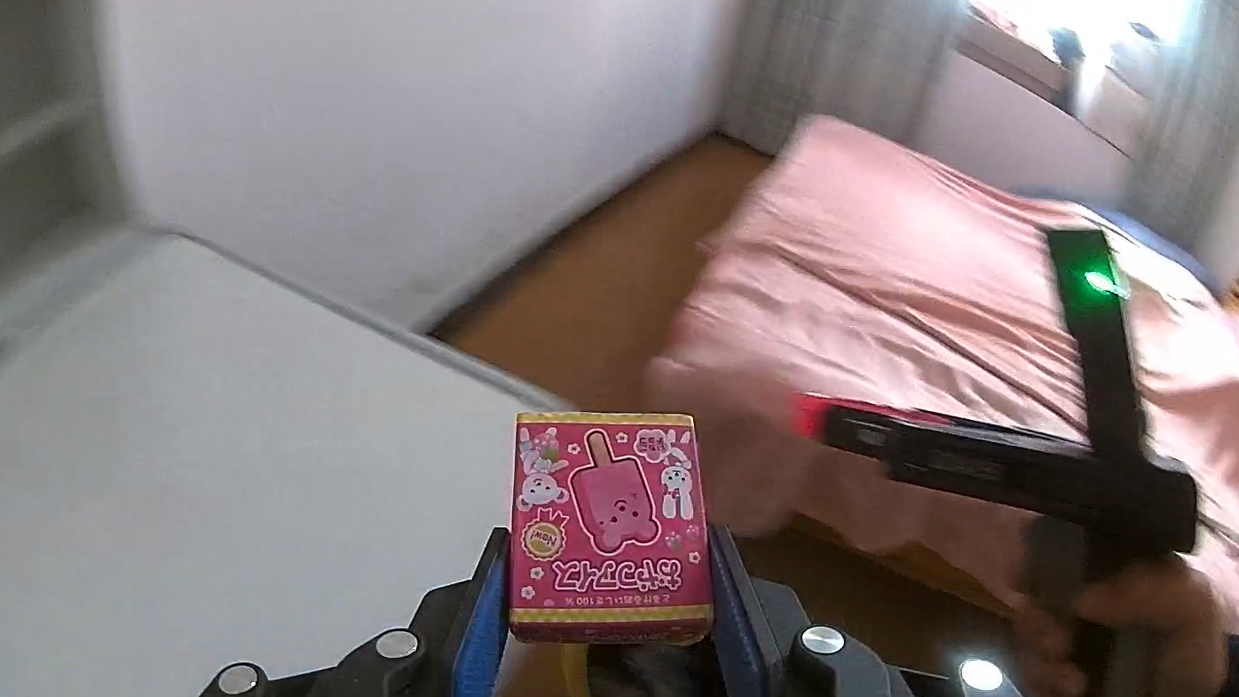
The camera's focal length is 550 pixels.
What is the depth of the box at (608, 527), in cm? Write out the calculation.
Physical span ≈ 4.3 cm
Endpoints: (512, 527), (706, 528)
Apparent span = √((706 - 512)² + (528 - 527)²) = 194 px
Distance = focal length × physical span / apparent span = 550 × 4.3 / 194 = 12.2 cm
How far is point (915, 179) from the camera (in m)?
1.456
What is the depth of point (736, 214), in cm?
198.5
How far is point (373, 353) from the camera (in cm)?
24.0
